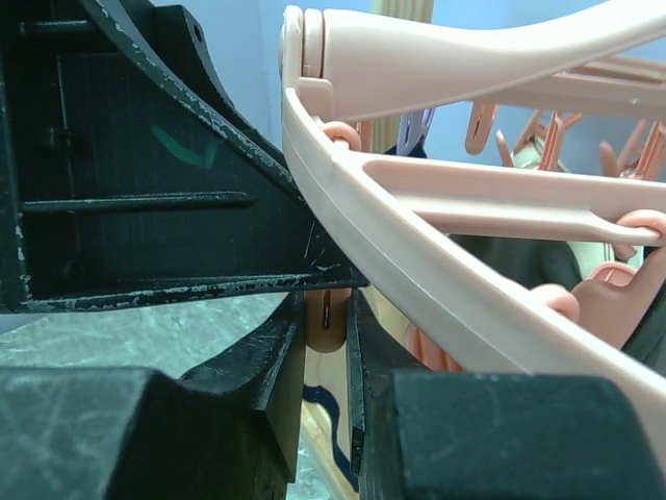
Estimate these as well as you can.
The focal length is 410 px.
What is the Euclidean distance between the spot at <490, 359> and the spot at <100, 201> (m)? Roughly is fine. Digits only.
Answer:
0.09
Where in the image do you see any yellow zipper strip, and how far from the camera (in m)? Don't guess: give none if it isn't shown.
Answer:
none
